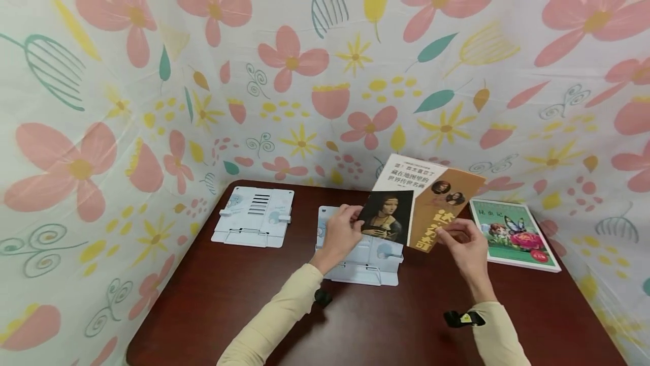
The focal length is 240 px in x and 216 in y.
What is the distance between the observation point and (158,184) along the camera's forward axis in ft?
1.45

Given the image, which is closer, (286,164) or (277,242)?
(277,242)

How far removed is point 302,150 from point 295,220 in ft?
0.79

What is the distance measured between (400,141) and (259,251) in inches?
20.11

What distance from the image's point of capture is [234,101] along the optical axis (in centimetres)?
62.2

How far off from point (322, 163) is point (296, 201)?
0.563ft

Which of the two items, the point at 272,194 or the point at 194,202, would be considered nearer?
the point at 194,202

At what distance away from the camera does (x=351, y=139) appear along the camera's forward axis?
649mm

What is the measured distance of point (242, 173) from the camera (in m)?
0.87

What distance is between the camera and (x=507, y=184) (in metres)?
0.69

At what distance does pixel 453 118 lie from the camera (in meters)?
0.54

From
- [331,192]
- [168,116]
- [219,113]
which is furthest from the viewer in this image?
[331,192]

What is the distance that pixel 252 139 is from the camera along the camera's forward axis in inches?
28.23

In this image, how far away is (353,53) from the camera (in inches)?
18.43

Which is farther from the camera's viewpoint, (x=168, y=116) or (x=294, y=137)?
(x=294, y=137)

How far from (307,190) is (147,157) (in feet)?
1.65

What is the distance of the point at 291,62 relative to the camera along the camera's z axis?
502 mm

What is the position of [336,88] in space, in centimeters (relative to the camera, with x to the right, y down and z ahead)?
(4.5, -23.1, 52.7)

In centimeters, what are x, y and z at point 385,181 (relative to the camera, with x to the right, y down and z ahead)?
(14.1, -0.3, 49.0)

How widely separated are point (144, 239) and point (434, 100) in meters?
0.65

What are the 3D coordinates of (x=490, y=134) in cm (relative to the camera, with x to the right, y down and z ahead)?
(39.1, -12.1, 54.0)

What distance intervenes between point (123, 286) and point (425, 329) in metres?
0.60

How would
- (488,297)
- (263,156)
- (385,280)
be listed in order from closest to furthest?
(488,297) → (385,280) → (263,156)
